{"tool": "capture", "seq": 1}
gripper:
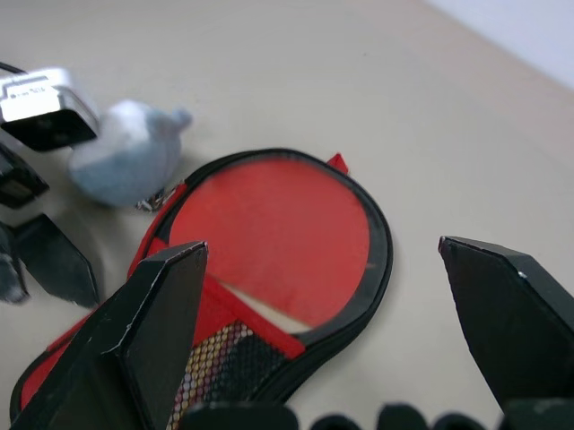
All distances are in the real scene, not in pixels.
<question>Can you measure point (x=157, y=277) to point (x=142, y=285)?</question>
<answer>about 3 mm</answer>
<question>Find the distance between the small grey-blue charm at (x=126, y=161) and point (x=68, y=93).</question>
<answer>about 55 mm</answer>
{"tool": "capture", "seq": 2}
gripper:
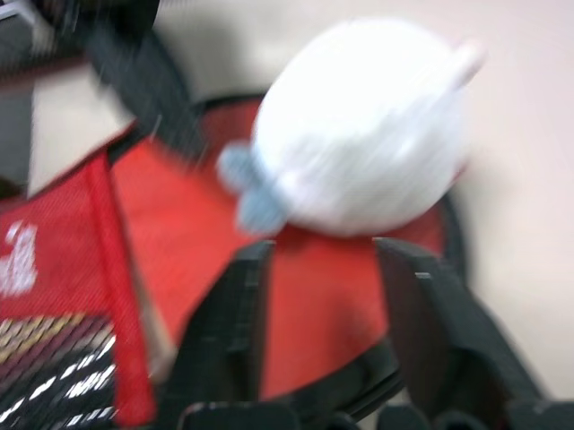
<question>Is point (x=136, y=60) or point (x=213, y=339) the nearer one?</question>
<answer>point (x=213, y=339)</answer>
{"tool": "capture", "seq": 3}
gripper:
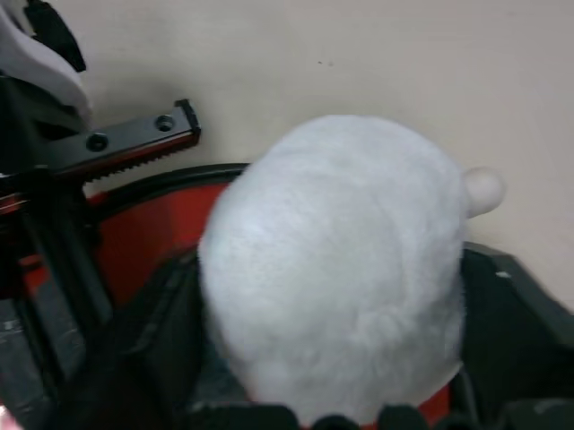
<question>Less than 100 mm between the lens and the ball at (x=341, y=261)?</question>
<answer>yep</answer>
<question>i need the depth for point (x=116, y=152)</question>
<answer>about 104 mm</answer>
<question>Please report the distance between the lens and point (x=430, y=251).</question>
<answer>about 78 mm</answer>
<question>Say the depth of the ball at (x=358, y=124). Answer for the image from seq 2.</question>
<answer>about 116 mm</answer>
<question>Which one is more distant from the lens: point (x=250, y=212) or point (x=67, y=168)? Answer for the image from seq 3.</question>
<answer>point (x=67, y=168)</answer>
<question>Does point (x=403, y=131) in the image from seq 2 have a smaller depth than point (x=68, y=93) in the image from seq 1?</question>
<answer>yep</answer>
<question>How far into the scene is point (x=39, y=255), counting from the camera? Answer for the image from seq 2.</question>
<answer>about 164 mm</answer>
